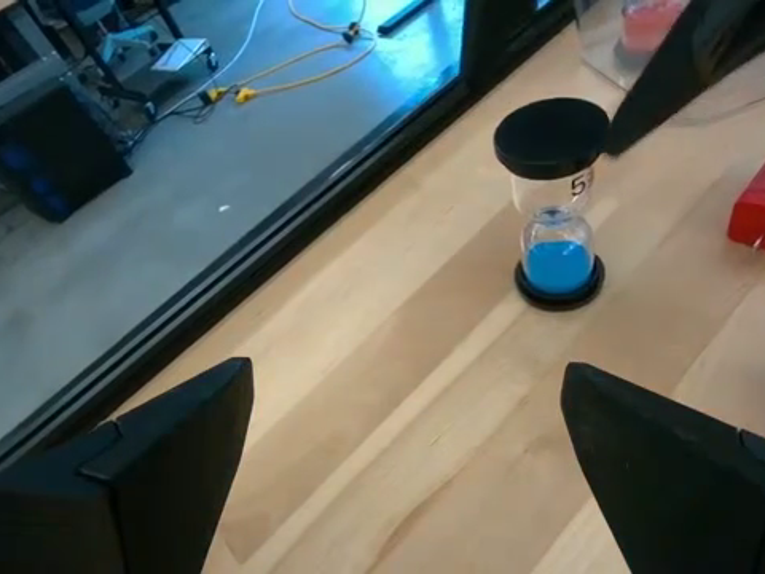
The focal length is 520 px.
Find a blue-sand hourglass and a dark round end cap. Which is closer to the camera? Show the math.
Blue-sand hourglass: pixel (549, 136), depth: about 21.3 cm
Dark round end cap: pixel (566, 302), depth: about 26.9 cm
Comparison: 21.3 < 26.9
Answer: blue-sand hourglass
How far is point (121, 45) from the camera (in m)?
3.340
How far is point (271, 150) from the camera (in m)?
2.237
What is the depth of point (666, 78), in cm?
15.9
